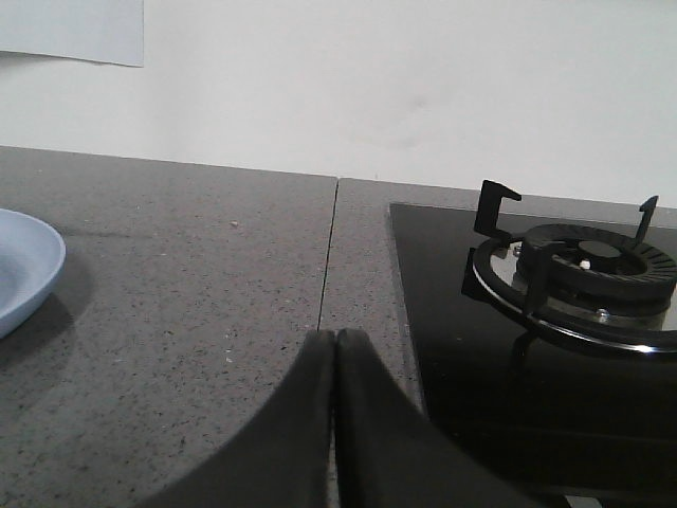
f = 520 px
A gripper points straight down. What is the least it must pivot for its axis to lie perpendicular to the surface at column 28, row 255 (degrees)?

26

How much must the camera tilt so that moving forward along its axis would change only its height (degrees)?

67

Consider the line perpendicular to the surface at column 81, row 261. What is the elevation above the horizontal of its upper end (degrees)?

90

